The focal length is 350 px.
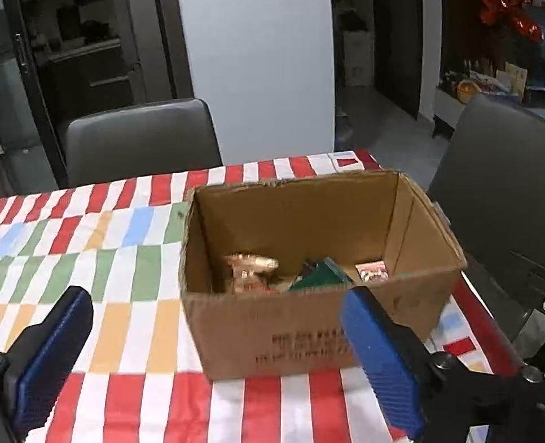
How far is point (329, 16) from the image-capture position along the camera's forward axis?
120.6 centimetres

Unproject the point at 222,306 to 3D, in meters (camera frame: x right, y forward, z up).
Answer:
(-0.035, 0.244, -0.061)

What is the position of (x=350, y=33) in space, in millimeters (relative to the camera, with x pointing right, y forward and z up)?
(841, 3053, 1846)

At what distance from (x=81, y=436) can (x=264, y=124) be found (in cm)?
136.0

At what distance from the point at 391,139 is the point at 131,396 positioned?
2.469 m

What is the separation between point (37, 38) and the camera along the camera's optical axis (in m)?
2.680

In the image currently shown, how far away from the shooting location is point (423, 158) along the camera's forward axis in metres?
2.188

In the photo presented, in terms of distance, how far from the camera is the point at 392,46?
2.835 m

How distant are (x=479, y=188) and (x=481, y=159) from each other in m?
0.068

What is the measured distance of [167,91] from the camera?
1.388 meters

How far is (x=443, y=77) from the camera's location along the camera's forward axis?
7.077ft

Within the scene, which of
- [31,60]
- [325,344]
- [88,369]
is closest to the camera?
[325,344]

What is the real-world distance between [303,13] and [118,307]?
125.1 centimetres

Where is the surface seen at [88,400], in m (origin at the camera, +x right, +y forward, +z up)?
(-0.191, 0.304, -0.202)

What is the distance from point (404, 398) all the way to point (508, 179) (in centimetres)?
76.5

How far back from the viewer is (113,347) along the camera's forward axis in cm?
36.4

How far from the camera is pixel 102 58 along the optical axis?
276.0cm

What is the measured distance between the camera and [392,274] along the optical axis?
412 mm

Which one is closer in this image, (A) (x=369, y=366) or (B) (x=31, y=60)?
(A) (x=369, y=366)

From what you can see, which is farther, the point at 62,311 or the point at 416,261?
the point at 416,261

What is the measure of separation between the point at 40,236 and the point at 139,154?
1.032 ft

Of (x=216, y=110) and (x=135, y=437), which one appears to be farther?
(x=216, y=110)

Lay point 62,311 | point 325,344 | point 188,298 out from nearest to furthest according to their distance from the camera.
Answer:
point 62,311
point 188,298
point 325,344
